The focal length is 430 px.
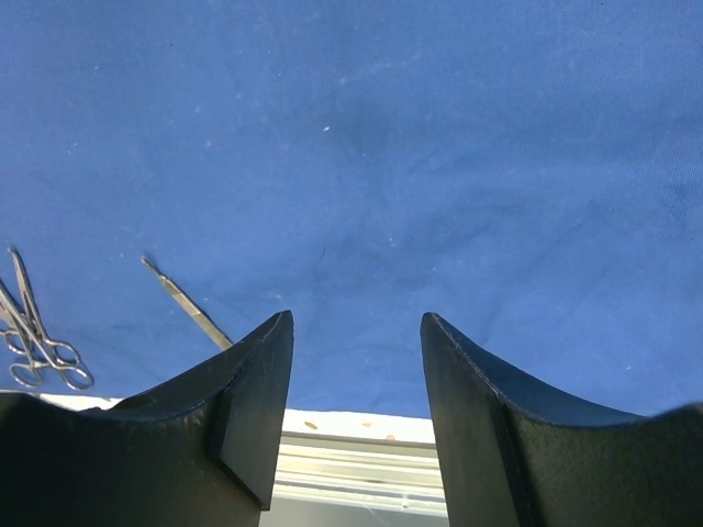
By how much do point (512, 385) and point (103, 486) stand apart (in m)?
0.068

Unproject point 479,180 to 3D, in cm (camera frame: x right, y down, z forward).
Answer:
(6.0, -4.6, 21.8)

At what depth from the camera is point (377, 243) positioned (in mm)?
250

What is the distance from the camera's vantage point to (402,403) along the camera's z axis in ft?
1.095

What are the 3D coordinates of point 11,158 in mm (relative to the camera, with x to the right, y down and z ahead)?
(-219, -70, 268)

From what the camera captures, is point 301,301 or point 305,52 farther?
point 301,301

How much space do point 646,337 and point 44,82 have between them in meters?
0.376

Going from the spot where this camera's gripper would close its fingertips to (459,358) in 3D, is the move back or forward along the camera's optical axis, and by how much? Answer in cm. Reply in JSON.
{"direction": "back", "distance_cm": 5.0}

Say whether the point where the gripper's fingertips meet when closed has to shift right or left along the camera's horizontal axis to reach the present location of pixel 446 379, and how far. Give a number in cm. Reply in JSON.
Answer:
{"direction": "right", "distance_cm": 2.3}

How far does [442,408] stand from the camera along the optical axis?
0.367 ft

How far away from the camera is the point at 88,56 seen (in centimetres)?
22.3

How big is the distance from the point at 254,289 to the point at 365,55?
16.0cm

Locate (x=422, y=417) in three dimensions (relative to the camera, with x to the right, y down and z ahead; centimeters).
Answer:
(4.9, 11.6, 33.9)

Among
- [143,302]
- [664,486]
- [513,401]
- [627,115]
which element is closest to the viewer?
[664,486]

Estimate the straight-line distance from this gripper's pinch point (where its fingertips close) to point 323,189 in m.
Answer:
0.110

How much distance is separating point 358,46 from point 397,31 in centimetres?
1.9

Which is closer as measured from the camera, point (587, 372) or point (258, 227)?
point (258, 227)

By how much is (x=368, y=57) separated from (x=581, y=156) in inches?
4.36

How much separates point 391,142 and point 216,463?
0.589 feet

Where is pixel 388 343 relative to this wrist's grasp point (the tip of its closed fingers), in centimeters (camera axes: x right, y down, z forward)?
(2.1, 3.2, 15.0)

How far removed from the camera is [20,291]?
1.113ft

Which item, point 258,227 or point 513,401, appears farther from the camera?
point 258,227

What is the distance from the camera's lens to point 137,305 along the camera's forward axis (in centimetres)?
31.7

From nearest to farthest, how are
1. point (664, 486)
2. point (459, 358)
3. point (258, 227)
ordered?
point (664, 486) → point (459, 358) → point (258, 227)

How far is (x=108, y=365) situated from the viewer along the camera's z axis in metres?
0.371

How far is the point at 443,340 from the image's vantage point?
0.374 feet

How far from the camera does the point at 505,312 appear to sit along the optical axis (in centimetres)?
26.7
